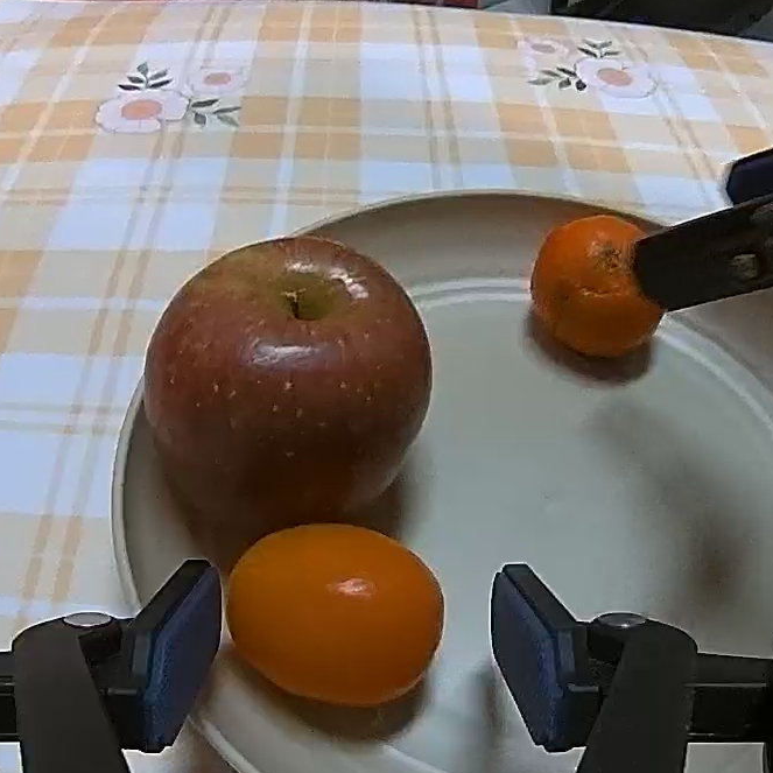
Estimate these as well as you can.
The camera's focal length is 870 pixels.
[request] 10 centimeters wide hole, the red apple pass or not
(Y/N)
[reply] Y
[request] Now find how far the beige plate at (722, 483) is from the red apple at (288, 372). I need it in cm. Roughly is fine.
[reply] 12
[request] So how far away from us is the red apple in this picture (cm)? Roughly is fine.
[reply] 17
